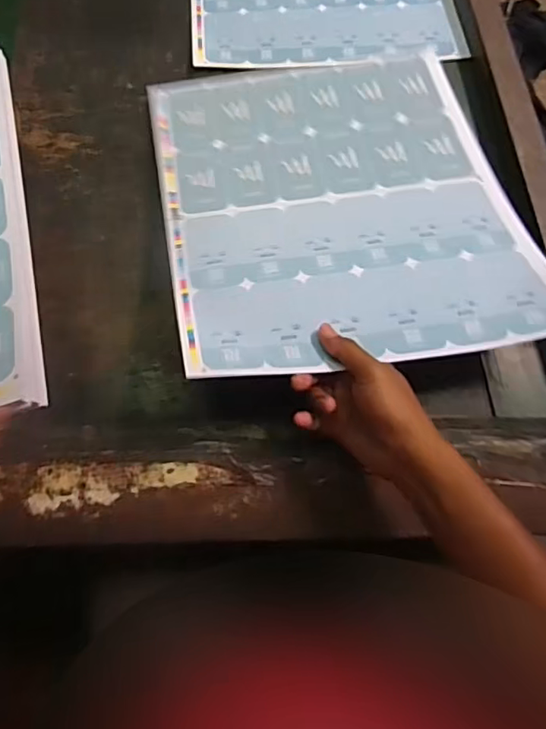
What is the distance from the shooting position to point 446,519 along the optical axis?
19.25 inches

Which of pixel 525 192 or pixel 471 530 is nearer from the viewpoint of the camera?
pixel 471 530

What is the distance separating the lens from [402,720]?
590mm

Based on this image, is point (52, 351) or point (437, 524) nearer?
point (437, 524)

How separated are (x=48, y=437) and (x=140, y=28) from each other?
1.766 ft

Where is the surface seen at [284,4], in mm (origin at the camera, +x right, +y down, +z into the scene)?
(19, -501, 699)

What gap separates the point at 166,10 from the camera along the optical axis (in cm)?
68.0

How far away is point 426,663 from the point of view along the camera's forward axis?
0.59 m

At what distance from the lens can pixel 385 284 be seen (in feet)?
1.85

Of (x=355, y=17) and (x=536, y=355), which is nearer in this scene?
(x=536, y=355)

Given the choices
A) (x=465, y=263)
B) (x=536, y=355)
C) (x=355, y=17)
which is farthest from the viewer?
(x=355, y=17)

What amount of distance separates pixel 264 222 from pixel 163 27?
34.3cm

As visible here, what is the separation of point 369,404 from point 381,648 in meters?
0.24

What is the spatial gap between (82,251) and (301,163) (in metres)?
0.27

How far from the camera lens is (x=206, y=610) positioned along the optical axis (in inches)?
24.49

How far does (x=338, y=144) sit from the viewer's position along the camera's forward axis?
24.71 inches

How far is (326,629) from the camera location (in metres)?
0.62

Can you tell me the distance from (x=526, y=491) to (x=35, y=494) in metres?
0.46

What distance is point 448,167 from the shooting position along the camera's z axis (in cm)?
62.6

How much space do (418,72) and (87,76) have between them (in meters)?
0.42

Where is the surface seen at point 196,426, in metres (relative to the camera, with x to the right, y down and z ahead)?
(-0.080, 0.052, 0.581)

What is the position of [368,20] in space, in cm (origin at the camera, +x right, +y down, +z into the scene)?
(13.3, -47.0, 70.4)

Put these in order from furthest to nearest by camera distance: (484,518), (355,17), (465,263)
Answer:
1. (355,17)
2. (465,263)
3. (484,518)
